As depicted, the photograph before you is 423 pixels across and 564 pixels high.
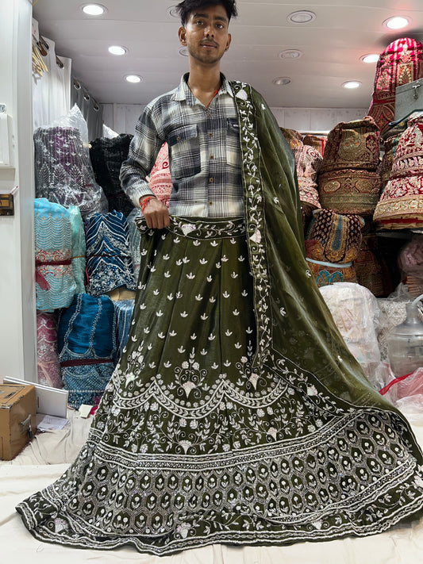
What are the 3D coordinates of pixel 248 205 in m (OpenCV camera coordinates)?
(0.11, -0.23, 1.34)

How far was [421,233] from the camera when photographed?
2.75 m

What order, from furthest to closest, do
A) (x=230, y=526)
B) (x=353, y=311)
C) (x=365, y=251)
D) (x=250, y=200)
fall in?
1. (x=365, y=251)
2. (x=353, y=311)
3. (x=250, y=200)
4. (x=230, y=526)

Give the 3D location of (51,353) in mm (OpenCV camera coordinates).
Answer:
(-923, 411, 2564)

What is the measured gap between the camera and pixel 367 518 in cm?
117

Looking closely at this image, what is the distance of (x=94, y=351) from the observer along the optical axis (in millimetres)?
2525

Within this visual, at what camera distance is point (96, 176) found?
121 inches

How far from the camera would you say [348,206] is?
111 inches

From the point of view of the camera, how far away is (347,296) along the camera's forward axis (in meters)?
2.48

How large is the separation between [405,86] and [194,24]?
199cm

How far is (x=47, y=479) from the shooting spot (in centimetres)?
155

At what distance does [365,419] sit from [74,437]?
4.41 feet

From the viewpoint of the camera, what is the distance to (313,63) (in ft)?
11.7

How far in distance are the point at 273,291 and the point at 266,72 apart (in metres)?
3.05

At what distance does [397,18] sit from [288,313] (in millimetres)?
2587

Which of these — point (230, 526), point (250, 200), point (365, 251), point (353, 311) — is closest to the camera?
point (230, 526)

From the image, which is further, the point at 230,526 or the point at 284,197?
the point at 284,197

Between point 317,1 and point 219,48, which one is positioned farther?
point 317,1

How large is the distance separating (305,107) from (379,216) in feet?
8.61

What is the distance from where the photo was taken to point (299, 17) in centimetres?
285

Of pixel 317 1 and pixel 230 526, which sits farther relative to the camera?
pixel 317 1

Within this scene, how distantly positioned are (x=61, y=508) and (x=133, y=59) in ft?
11.0

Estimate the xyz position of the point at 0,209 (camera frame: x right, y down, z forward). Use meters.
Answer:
(-1.08, -0.37, 2.28)
